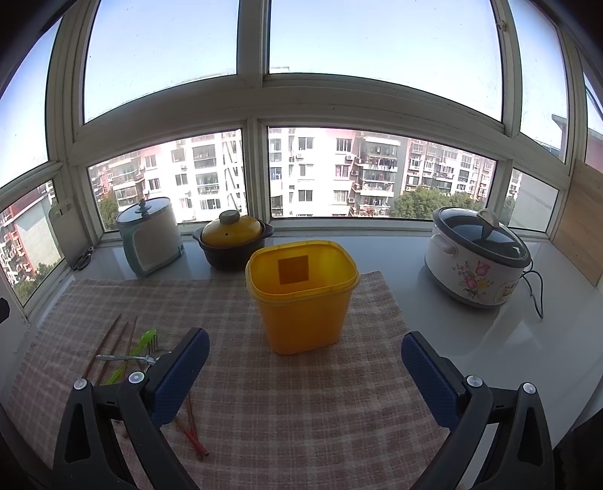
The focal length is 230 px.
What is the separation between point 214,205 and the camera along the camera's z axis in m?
0.68

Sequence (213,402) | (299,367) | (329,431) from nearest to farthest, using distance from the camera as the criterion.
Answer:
1. (329,431)
2. (213,402)
3. (299,367)

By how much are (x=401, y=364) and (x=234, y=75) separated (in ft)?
2.34

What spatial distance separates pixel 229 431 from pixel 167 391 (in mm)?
254

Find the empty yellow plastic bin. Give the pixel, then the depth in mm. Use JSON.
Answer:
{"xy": [301, 297], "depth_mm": 264}

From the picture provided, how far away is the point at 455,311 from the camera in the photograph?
41.6 cm

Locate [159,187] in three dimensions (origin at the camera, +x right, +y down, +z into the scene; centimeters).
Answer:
(-46.8, -24.2, 61.8)

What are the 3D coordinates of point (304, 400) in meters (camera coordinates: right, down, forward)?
(0.001, 0.194, 0.284)

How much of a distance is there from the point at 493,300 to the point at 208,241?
0.65m

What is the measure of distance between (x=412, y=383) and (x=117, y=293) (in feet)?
2.17

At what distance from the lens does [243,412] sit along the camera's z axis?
0.869 feet

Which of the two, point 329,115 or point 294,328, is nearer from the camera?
point 294,328

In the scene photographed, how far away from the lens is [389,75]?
472mm

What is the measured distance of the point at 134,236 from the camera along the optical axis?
0.43 metres

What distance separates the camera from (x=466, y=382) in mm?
62

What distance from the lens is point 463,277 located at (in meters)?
0.39

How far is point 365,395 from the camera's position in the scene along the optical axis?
0.29 meters

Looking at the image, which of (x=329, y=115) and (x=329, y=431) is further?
(x=329, y=115)
